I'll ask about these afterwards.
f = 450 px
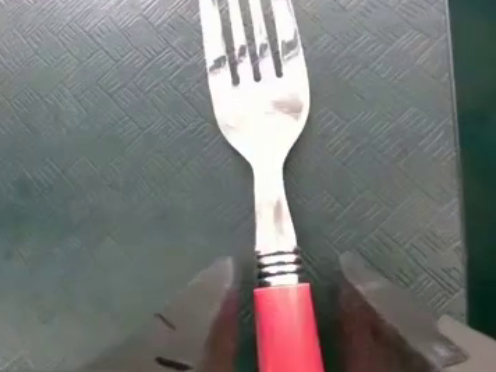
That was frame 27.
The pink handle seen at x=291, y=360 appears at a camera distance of 9.6 cm.
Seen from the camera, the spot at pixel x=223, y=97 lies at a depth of 12.6 cm.
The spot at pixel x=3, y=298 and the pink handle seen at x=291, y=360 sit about 8.7 cm from each other.
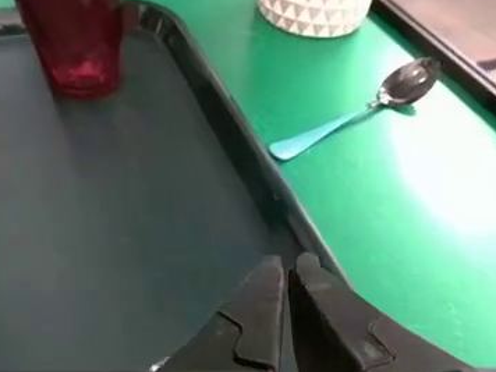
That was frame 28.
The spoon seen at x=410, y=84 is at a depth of 46.3 cm.
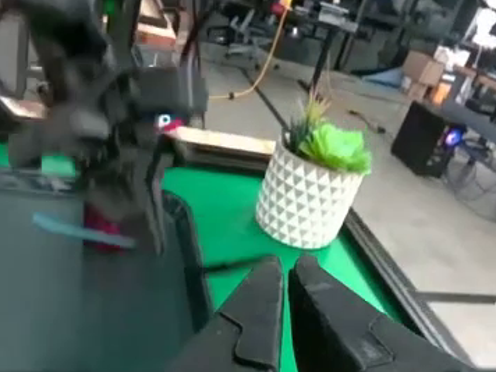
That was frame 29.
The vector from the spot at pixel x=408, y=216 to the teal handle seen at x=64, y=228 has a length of 292.5 cm.
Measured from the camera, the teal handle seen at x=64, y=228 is 56.8 cm away.
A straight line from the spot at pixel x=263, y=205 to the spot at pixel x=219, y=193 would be 10.9 cm long.
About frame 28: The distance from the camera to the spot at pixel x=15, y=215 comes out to 31.2 cm.
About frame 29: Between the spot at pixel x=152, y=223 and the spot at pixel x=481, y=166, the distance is 442.2 cm.
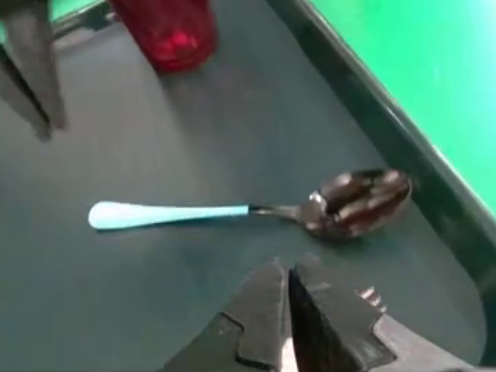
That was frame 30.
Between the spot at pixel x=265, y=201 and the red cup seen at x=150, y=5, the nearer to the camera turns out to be the spot at pixel x=265, y=201.
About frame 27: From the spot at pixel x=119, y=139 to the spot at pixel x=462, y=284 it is 10.1 cm.
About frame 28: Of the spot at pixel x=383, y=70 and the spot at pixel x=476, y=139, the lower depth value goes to the spot at pixel x=476, y=139.
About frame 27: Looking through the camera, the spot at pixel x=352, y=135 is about 12.3 cm away.
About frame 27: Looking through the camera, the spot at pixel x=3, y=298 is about 13.0 cm away.
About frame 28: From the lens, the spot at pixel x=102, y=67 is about 40.0 cm away.
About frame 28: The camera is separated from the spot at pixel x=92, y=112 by 39.5 cm.
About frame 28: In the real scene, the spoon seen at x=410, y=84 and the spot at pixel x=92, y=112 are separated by 30.8 cm, point to point.
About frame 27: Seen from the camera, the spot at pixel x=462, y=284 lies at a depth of 10.6 cm.
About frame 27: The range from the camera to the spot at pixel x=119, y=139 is 13.7 cm.
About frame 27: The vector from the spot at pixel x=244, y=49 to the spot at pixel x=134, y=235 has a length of 6.0 cm.
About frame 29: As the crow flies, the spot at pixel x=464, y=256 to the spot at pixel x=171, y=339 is 277.7 cm.
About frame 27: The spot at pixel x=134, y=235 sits 12.7 cm from the camera.
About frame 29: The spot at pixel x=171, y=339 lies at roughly 45.8 cm from the camera.
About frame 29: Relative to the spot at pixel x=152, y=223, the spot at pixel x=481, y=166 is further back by 381.6 cm.
